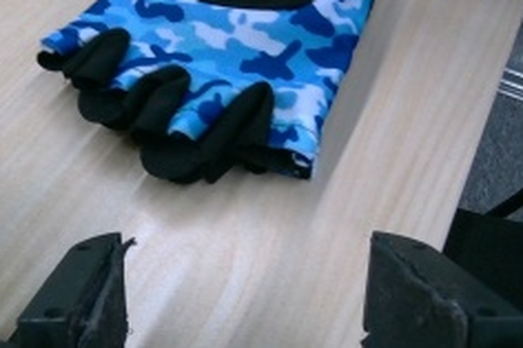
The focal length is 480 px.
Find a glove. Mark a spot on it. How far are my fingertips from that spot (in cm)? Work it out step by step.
Where the fingertips would meet: pixel (249, 264), depth ≈ 11.4 cm
Glove: pixel (202, 58), depth ≈ 15.6 cm
Forward = object depth - fingertip depth = 15.6 - 11.4 = 4.2 cm
Right of the fingertips ≈ -1.1 cm
Down from the fingertips ≈ -6.4 cm
Distance = sqrt(forward^2 + right^2 + down^2) = sqrt(4.2^2 + (-1.1)^2 + (-6.4)^2) = 7.7 cm
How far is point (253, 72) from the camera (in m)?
0.15
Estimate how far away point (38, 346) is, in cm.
6.6
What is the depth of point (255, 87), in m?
0.14
